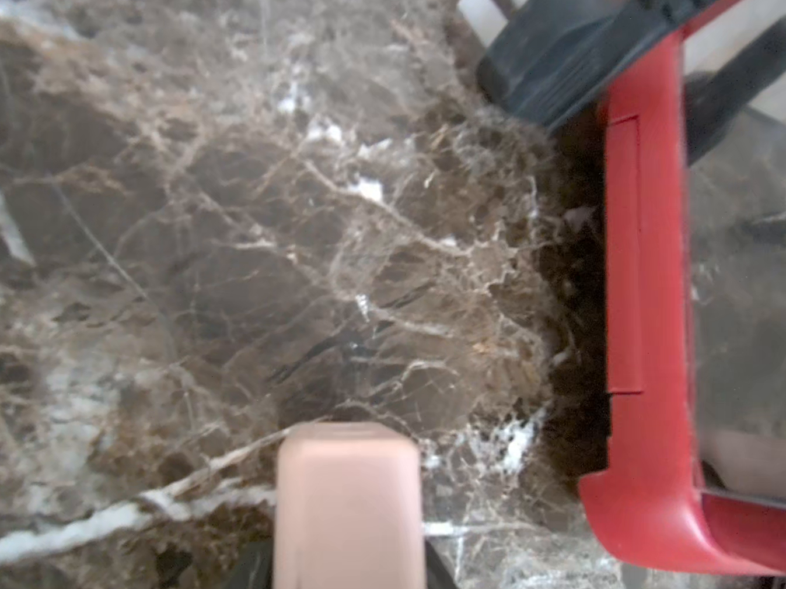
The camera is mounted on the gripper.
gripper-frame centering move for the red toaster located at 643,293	right: 0.092 m / up: 0.047 m
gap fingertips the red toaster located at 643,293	0.114 m
